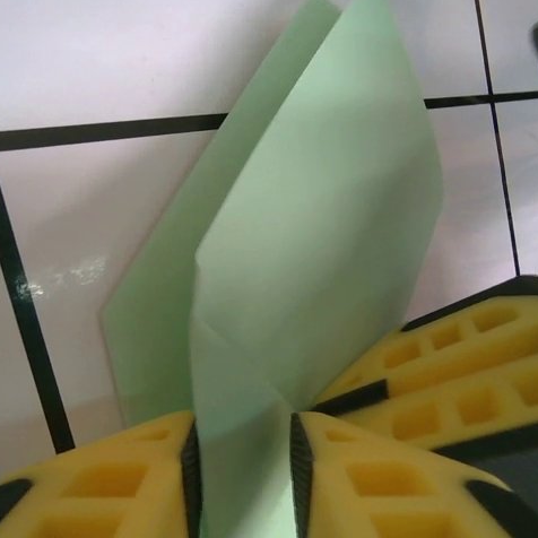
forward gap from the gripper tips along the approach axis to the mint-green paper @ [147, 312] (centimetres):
2.0
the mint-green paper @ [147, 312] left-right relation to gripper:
left
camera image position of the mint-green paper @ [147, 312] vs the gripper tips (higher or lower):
higher
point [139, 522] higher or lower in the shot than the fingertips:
lower
